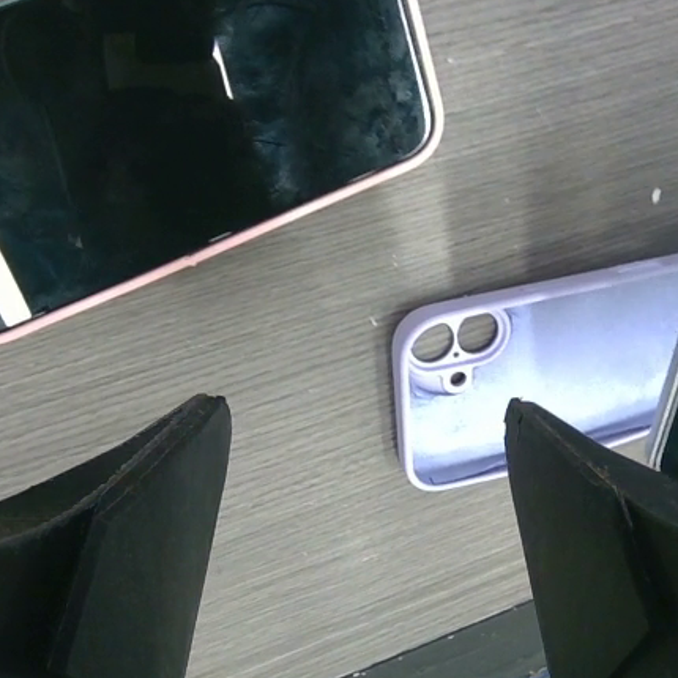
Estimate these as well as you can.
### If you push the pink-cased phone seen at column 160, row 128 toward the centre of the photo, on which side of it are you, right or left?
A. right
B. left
B

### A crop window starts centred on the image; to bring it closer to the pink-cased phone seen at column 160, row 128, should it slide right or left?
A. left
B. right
A

